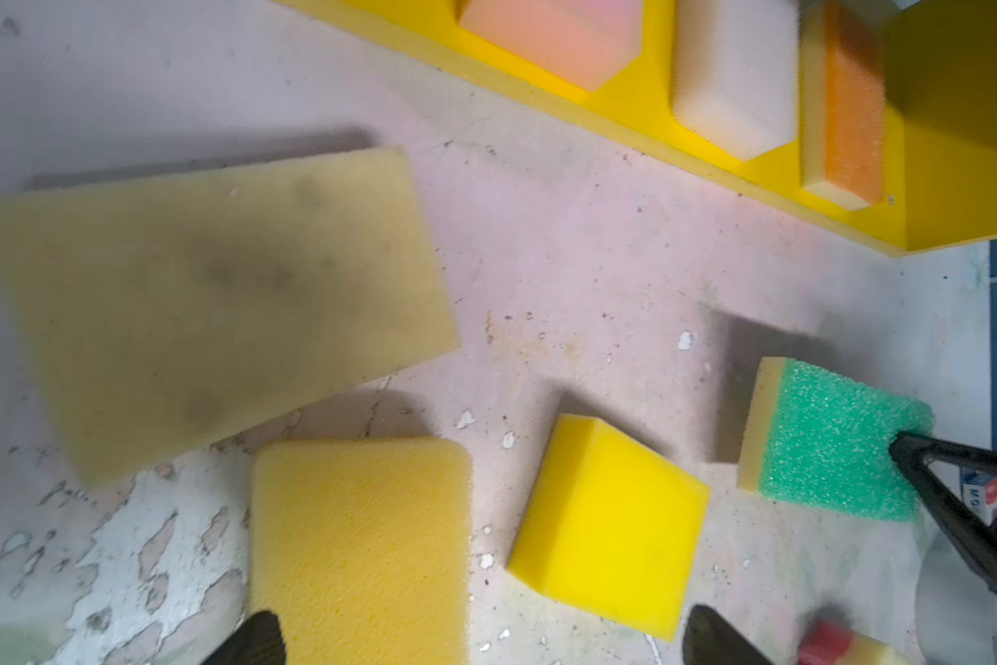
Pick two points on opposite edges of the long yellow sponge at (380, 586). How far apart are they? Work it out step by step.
True size ≈ 6.8 cm
Edge pixels: (250, 585), (466, 587)
Apparent size = √((466 - 250)² + (587 - 585)²) = 216 px
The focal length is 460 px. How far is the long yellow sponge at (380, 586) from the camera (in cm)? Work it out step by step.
Depth = focal length · true size / apparent size = 460 · 6.8 / 216 = 14.5 cm
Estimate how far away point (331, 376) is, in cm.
14.5
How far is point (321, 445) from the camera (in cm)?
14.0
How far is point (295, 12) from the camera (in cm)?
16.2
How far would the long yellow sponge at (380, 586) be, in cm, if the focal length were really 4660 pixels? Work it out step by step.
Depth = focal length · true size / apparent size = 4660 · 6.8 / 216 = 146.7 cm
